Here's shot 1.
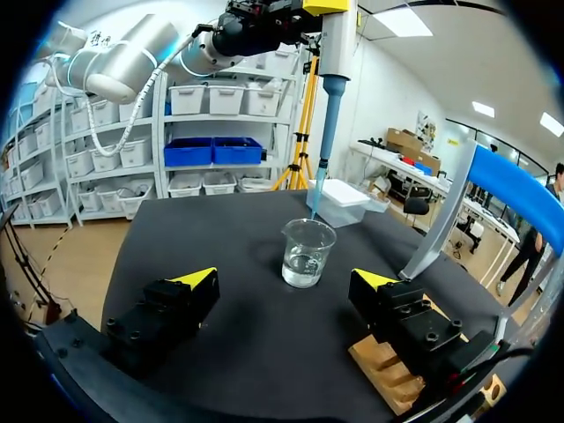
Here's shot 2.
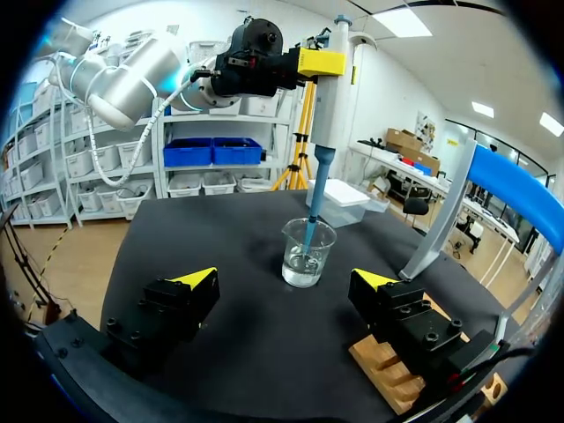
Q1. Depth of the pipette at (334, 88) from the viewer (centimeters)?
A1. 13.7 centimetres

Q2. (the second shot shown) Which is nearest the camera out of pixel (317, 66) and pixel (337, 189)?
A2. Pixel (317, 66)

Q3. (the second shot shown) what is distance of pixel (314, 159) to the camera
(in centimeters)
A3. 247.0 centimetres

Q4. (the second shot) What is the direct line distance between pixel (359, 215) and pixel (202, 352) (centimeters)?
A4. 41.2 centimetres

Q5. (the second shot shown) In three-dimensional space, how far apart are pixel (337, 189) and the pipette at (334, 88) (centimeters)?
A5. 31.3 centimetres

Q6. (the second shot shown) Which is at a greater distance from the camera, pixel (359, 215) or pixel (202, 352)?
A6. Pixel (359, 215)

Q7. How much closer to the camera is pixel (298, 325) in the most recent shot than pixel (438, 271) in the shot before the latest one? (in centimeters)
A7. 9.3 centimetres

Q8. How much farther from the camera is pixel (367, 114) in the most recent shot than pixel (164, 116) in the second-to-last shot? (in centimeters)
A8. 137.6 centimetres

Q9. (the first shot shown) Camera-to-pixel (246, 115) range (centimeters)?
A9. 138.8 centimetres

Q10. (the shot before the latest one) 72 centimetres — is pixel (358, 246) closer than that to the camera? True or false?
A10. True

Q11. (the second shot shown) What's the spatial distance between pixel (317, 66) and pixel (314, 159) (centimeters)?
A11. 242.9 centimetres

